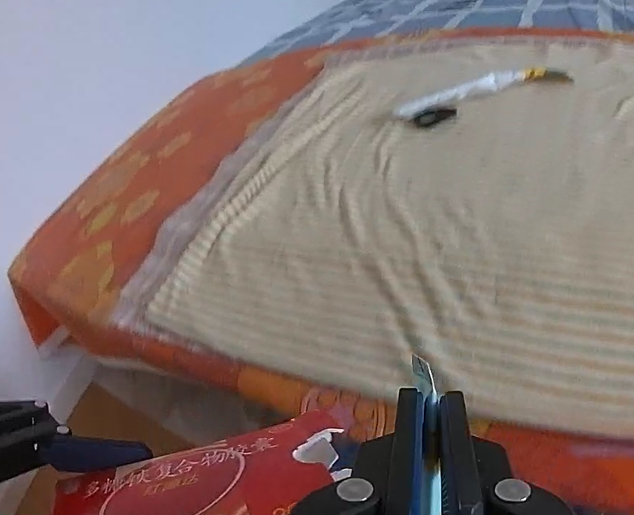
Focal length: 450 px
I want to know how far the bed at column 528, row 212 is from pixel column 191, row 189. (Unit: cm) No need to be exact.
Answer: About 40 cm.
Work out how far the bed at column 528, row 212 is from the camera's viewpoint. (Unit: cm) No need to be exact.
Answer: About 29 cm.
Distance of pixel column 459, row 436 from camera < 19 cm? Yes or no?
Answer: Yes.
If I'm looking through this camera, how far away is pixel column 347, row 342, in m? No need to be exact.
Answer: About 0.27 m.
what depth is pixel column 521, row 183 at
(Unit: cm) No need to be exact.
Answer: About 31 cm.
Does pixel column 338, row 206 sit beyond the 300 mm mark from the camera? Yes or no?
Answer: Yes.
